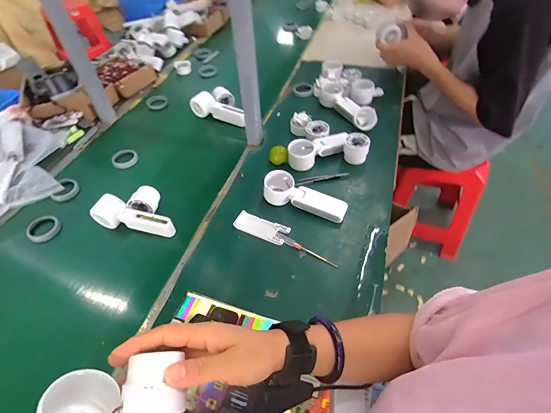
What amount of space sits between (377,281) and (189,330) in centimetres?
34.4

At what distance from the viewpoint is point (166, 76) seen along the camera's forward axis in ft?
3.584

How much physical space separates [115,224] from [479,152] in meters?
0.986

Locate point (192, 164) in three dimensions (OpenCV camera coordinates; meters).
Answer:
(-0.243, -0.123, 0.950)

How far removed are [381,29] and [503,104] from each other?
36.7 cm

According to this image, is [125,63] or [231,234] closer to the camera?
[231,234]

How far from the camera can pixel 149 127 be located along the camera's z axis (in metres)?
0.924

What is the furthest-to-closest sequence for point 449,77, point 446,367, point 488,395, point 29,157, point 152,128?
point 152,128, point 449,77, point 29,157, point 446,367, point 488,395

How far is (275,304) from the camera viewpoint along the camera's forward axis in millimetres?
521

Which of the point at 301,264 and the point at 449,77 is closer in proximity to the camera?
the point at 301,264

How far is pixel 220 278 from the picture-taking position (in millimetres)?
555

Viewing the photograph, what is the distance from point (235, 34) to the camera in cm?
61.1

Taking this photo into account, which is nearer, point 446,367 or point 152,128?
point 446,367

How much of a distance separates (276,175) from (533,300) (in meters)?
0.468

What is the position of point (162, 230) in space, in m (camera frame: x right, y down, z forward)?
(-0.217, 0.047, 0.619)

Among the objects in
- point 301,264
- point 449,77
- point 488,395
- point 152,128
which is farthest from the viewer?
point 152,128

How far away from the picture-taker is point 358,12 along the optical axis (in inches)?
49.67

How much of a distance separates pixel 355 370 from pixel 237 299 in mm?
225

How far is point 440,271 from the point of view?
1333 millimetres

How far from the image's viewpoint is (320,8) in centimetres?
139.5

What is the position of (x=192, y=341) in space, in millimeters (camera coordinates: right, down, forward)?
(-75, 122, 291)

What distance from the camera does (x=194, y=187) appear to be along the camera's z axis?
3.231 ft

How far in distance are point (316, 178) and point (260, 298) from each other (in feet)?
0.929
